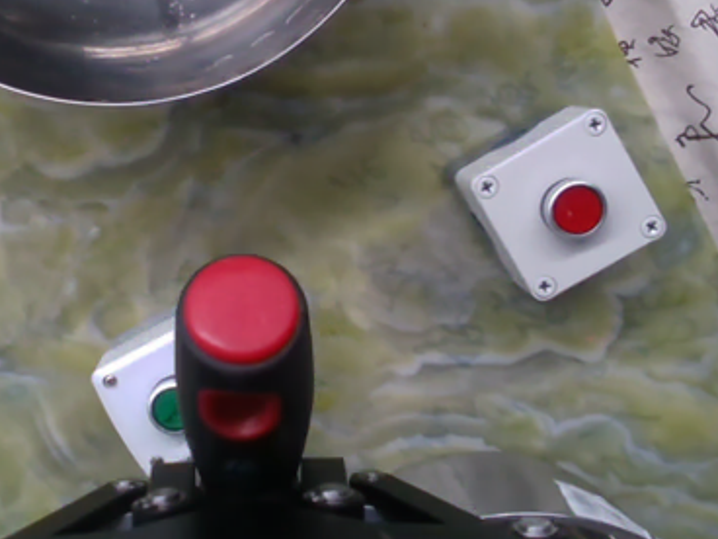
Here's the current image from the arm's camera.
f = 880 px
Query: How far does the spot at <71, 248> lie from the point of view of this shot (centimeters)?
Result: About 51.6 centimeters
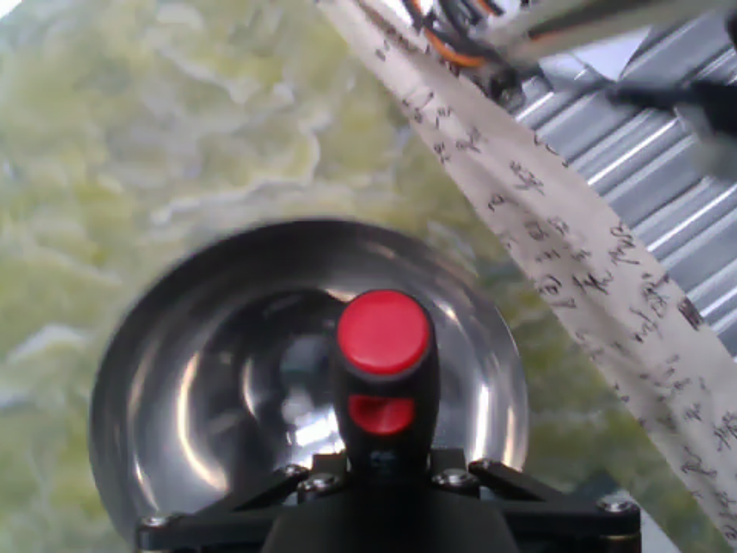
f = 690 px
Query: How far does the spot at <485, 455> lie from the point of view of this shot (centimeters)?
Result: About 49.4 centimeters
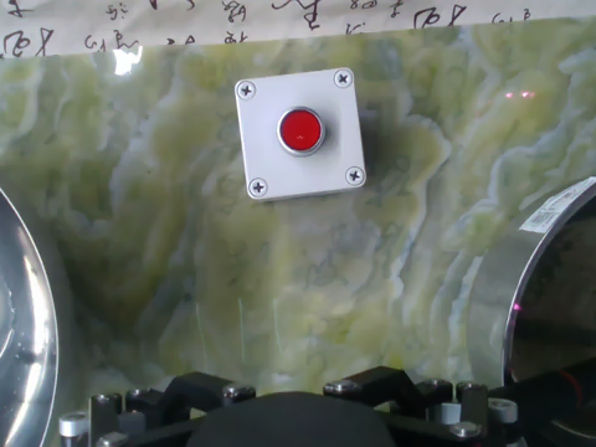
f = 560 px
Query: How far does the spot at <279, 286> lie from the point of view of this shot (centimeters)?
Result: About 42.5 centimeters
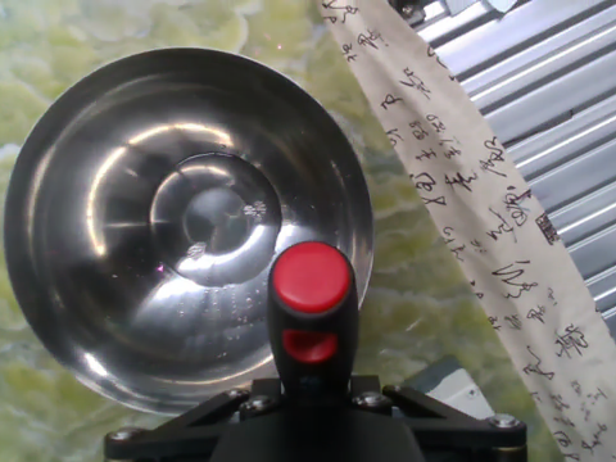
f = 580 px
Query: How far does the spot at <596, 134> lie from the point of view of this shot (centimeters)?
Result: About 56.7 centimeters
